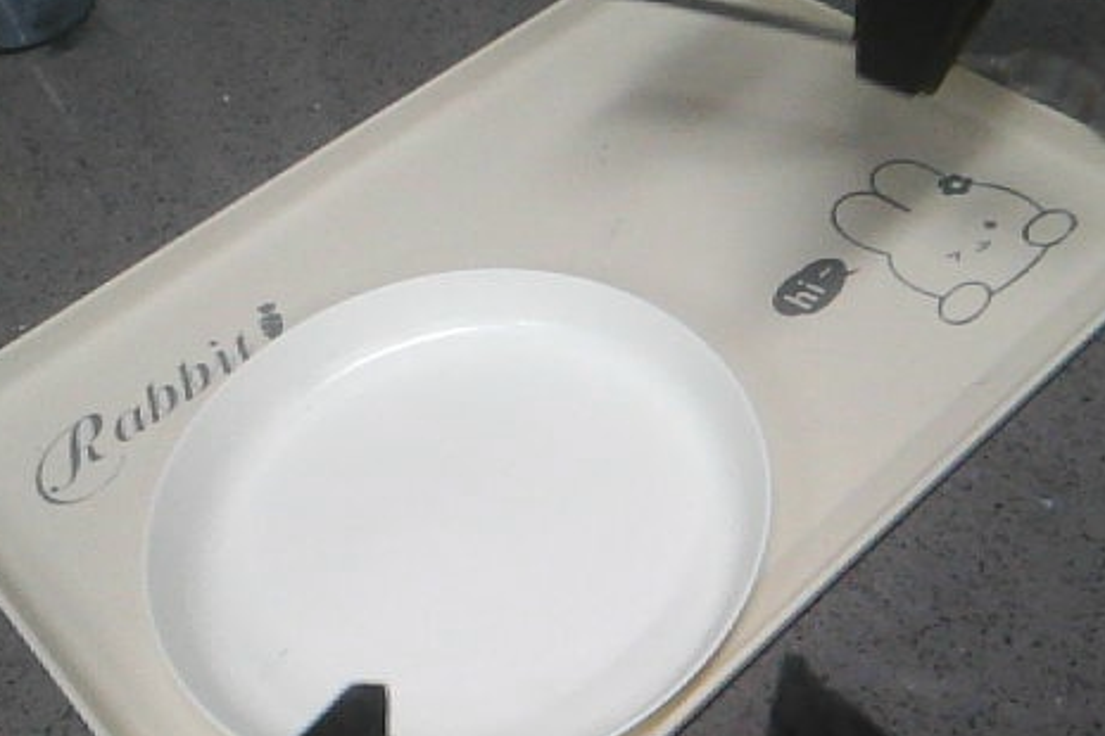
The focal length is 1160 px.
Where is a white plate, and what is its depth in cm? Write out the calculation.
Location: (478, 495)
Endpoints: (151, 607), (764, 453)
Apparent size = √((764 − 151)² + (607 − 453)²) = 632 px
Actual size ≈ 18.3 cm
Depth = focal length × actual size / apparent size = 1160 × 18.3 / 632 = 33.6 cm
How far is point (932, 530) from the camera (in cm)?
34.3
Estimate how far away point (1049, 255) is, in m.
0.398
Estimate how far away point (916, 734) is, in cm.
31.0
